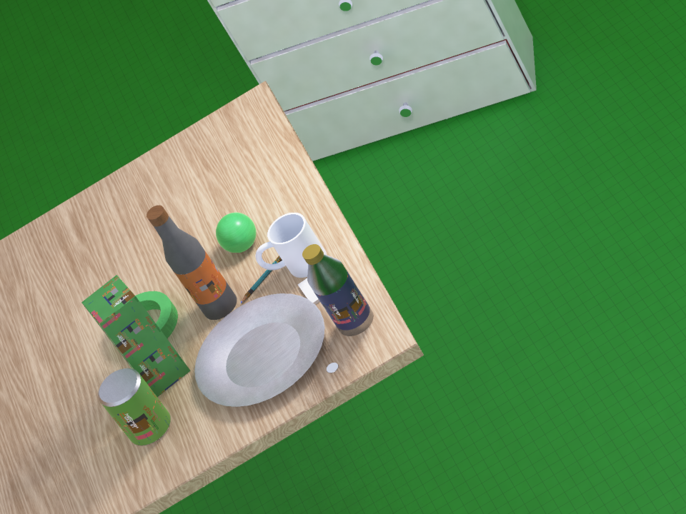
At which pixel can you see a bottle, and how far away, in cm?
(193, 267), 357.0 cm

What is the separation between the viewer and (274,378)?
137.80 inches

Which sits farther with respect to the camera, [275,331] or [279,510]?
[279,510]

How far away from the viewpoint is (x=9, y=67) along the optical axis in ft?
18.837

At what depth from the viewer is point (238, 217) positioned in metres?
3.701

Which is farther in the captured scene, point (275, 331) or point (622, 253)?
point (622, 253)

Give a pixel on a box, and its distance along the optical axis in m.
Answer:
(136, 335), 3.509 m

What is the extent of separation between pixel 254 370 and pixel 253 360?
0.066 ft

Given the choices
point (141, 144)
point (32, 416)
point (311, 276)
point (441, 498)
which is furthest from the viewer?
point (141, 144)

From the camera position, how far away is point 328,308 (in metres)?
3.459

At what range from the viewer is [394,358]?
342.8cm

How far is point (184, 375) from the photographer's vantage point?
141.49 inches

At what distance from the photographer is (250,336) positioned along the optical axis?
3.586m

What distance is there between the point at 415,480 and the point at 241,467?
396 mm

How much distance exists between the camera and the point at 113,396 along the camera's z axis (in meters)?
3.464

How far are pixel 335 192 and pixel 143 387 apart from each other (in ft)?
4.877

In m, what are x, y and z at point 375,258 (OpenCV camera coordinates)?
(0.067, 0.004, 4.695)

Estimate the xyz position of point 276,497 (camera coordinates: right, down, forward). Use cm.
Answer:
(-12.9, 46.4, 436.3)

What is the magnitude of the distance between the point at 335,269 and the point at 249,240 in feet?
1.055
